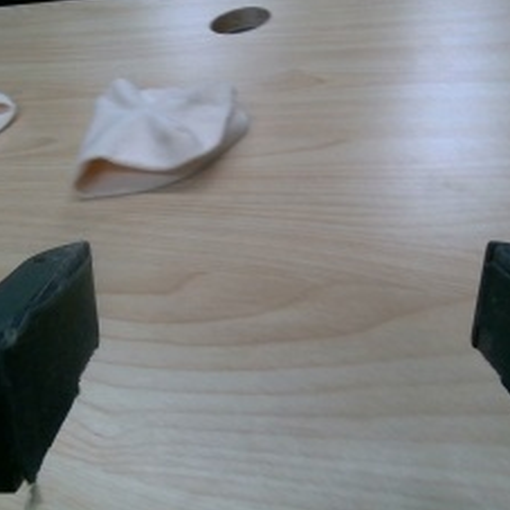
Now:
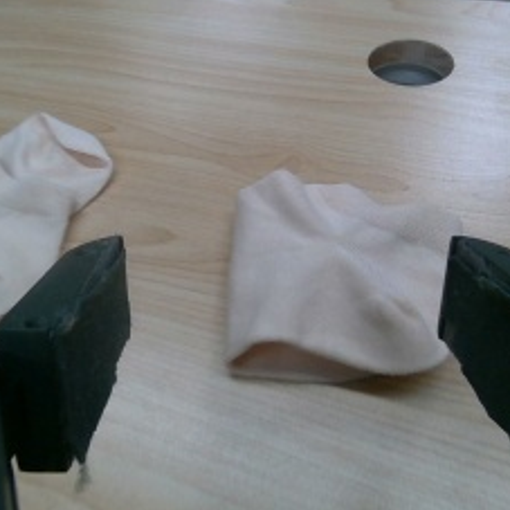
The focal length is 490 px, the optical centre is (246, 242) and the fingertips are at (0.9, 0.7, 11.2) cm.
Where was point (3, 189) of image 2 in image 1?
out of view
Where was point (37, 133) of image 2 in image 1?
out of view
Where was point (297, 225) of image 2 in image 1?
[124, 105]
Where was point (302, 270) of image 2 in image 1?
[121, 124]
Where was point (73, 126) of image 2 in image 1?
out of view
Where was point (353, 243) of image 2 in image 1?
[160, 108]
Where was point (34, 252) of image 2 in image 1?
out of view
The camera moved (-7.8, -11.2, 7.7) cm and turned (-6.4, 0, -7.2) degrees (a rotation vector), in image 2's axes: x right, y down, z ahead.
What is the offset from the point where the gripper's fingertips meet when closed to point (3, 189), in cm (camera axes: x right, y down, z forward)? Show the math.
Match in image 1: out of view, so can't triangulate
Depth by eye ~ 23.5 cm
Right of the camera = (x - centre x) * depth / focal length = (3 - 246) * 23.5 / 490 = -11.7 cm
Down from the camera = (y - centre y) * depth / focal length = (189 - 242) * 23.5 / 490 = -2.5 cm
Offset = (right, down, depth) - fingertips = (-11.7, -2.5, 23.5) - (0.9, 0.7, 11.2) = (-12.6, -3.2, 12.3) cm
Between the fingers? no
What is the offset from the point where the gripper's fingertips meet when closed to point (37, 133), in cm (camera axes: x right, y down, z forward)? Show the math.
Match in image 1: out of view, so can't triangulate
Depth by eye ~ 27.0 cm
Right of the camera = (x - centre x) * depth / focal length = (37 - 246) * 27.0 / 490 = -11.5 cm
Down from the camera = (y - centre y) * depth / focal length = (133 - 242) * 27.0 / 490 = -6.0 cm
Offset = (right, down, depth) - fingertips = (-11.5, -6.0, 27.0) - (0.9, 0.7, 11.2) = (-12.4, -6.7, 15.8) cm
Between the fingers? no
